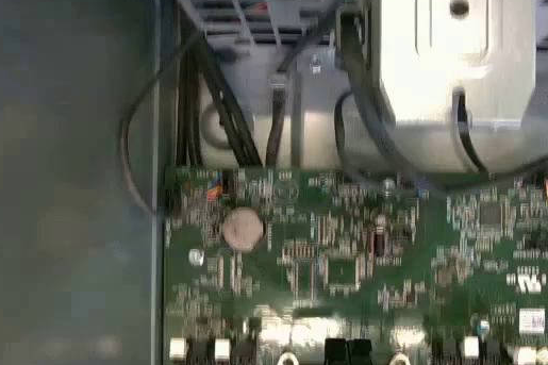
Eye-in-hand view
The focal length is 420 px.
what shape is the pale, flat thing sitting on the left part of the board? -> round, like a coin
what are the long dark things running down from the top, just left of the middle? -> black cables
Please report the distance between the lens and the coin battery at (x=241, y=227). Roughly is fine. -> It's 204 mm away.
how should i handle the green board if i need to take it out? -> hold it by its edges and avoid touching the components.
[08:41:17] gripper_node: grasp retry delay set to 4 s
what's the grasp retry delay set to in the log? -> 4 s
